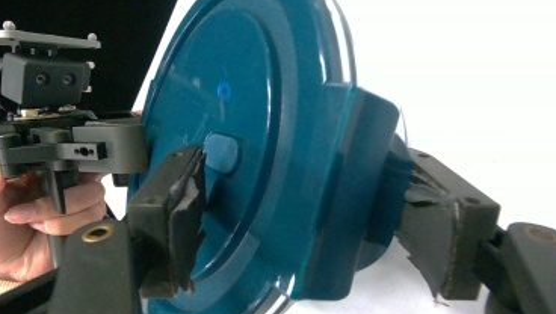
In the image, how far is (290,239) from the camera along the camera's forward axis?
0.075m

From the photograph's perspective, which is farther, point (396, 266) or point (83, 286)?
point (396, 266)

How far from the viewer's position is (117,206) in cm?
38.0

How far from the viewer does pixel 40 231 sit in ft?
0.836

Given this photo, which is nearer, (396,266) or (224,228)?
(224,228)

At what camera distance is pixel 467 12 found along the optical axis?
0.466 feet

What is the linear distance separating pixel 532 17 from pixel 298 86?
0.104 metres

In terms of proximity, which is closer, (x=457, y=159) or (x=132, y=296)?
(x=132, y=296)

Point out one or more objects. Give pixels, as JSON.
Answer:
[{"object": "container", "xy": [236, 83]}]

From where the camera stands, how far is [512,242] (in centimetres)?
6.3

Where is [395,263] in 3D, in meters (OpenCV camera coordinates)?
(0.047, 0.043, 0.135)

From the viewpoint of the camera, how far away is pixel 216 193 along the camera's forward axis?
102 millimetres

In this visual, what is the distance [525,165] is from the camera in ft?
0.367

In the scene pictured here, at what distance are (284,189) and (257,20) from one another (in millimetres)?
59

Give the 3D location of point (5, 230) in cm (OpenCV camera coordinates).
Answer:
(-19.5, 5.2, 22.8)

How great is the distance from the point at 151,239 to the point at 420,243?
2.41 inches

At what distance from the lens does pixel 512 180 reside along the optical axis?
4.46 inches
